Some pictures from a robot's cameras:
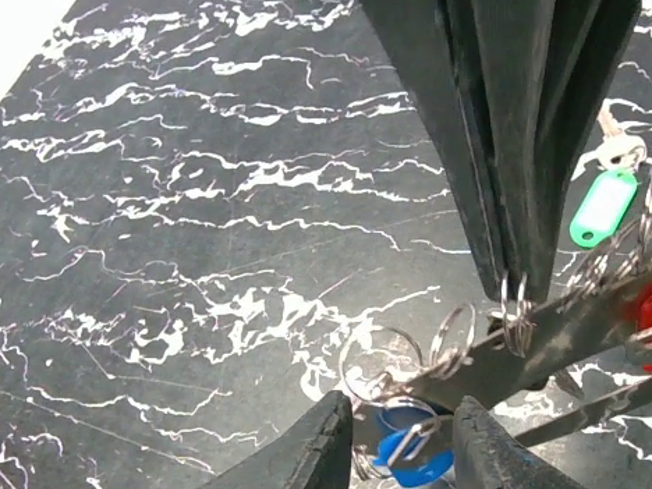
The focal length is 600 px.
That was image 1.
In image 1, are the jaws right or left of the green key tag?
Left.
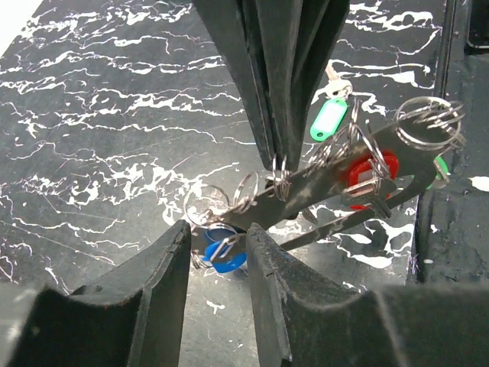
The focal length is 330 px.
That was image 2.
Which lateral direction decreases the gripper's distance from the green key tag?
Right.
